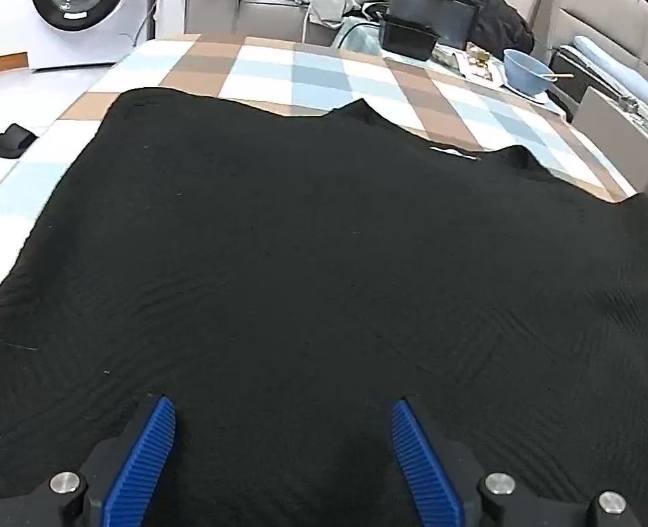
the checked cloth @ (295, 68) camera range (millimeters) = 494
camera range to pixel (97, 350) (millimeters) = 143
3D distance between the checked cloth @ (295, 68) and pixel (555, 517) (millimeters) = 533
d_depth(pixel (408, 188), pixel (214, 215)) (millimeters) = 63
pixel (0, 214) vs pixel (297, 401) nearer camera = pixel (297, 401)
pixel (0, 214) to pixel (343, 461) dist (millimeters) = 255
